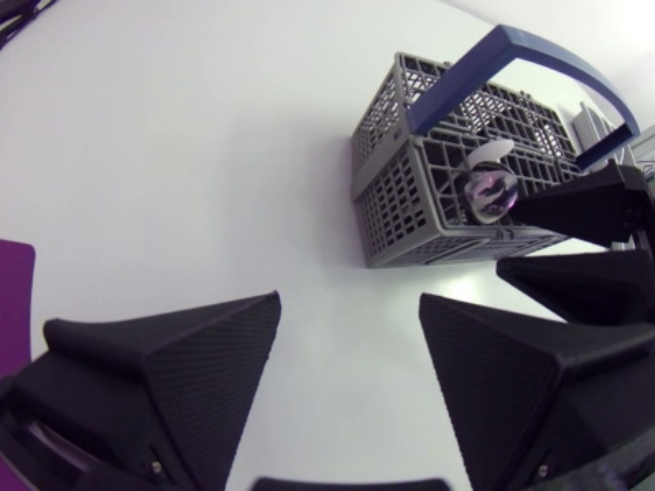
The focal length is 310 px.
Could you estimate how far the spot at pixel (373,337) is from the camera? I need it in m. It's about 0.26 m away.
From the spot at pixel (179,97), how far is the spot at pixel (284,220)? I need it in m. Looks like 0.18 m.
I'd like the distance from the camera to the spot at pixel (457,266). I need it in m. Approximately 0.30 m.
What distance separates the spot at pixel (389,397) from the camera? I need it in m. Close to 0.25 m.
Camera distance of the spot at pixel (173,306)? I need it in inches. Somewhere near 9 in.
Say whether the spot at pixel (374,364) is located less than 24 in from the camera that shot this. yes
